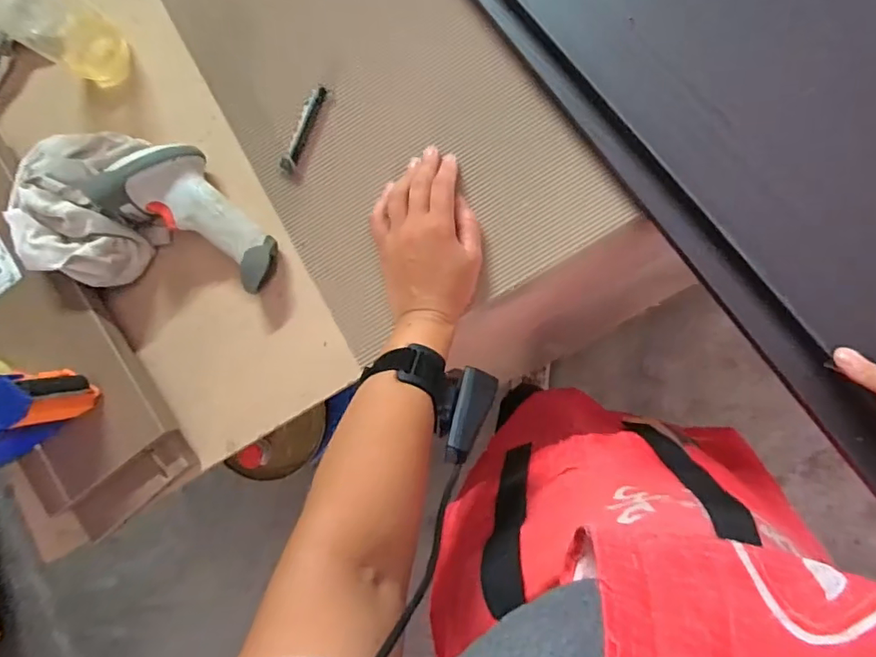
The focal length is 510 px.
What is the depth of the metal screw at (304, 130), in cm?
47.9
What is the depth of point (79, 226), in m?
0.44
